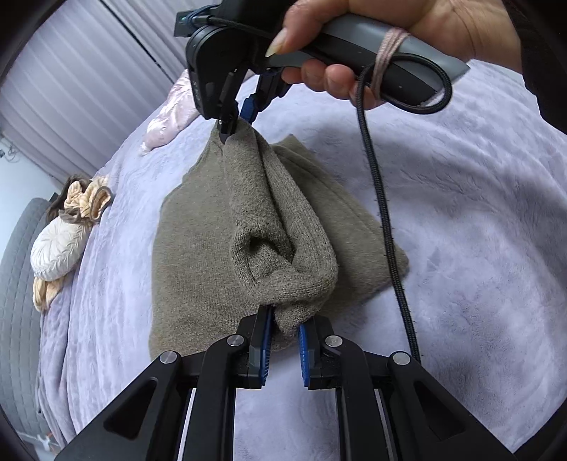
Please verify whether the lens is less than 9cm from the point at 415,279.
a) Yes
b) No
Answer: b) No
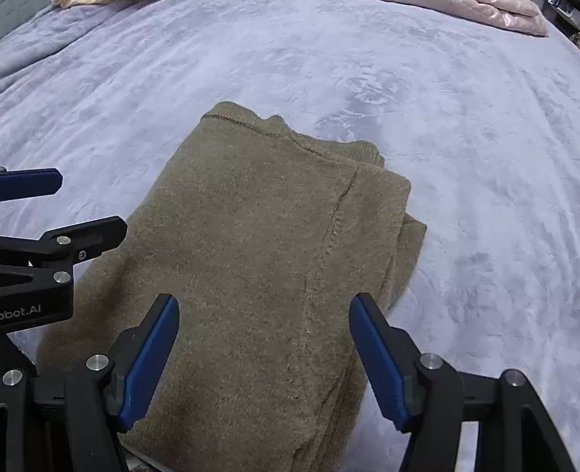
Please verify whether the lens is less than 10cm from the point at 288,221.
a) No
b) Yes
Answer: a) No
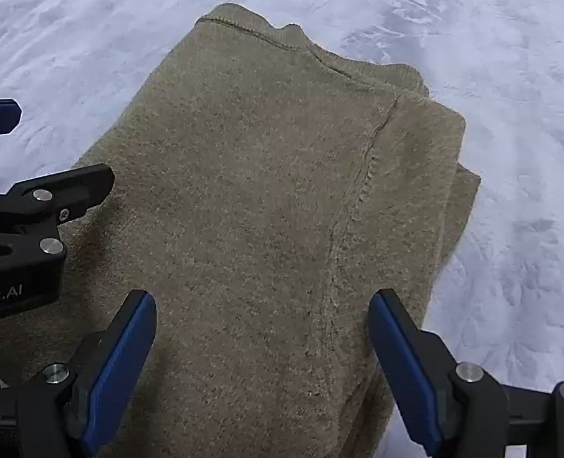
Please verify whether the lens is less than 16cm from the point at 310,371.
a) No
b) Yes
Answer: b) Yes
